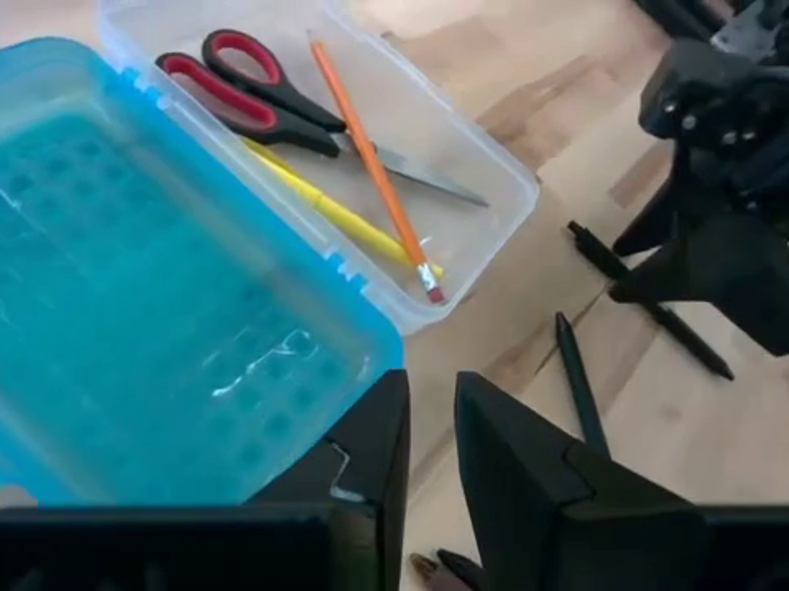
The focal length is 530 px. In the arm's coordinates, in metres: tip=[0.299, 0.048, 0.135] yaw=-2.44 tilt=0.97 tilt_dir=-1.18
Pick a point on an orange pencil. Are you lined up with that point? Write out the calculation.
Orange pencil: at (372, 164)
Spot straight below the gripper: (267, 512)
Offset right in the picture ≈ 0.032 m
Offset up in the picture ≈ 0.189 m
Picture right, in the arm's axes = (cos(yaw), sin(yaw)) = (cos(-2.44), sin(-2.44)) = (-0.764, -0.645)
Picture up, in the arm's axes = (-sin(yaw), cos(yaw)) = (0.645, -0.764)
Move = offset right * picture right + offset up * picture up = 0.032 * (-0.764, -0.645) + 0.189 * (0.645, -0.764) = (0.097, -0.165) m
Goal = tip + move = (0.299, 0.048) + (0.097, -0.165) = (0.396, -0.117) m
Length of the move = sqrt(0.097^2 + (-0.165)^2) = 0.191 m
Lined up (within 0.02 m)? 0.191 >= 0.02, so no
